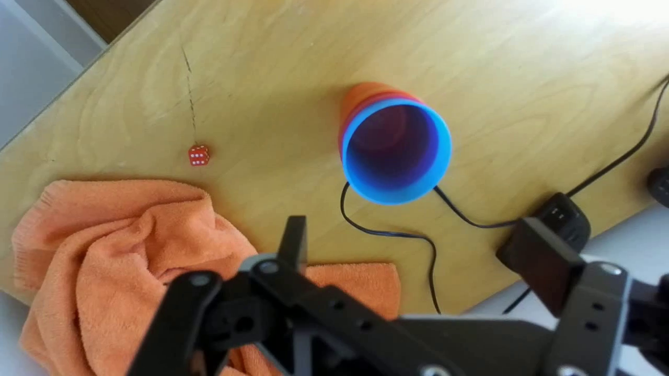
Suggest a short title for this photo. Robot gripper above a cluttered wooden table
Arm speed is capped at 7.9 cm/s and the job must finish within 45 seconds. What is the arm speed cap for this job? 7.9 cm/s
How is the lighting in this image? The scene is brightly lit, with a washed-out glare in the top right corner.
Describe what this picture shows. A black gripper hovers over a light wooden table holding nested colorful cups, a small red die, an orange towel and some black cables.
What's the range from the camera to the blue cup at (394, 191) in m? 0.285 metres
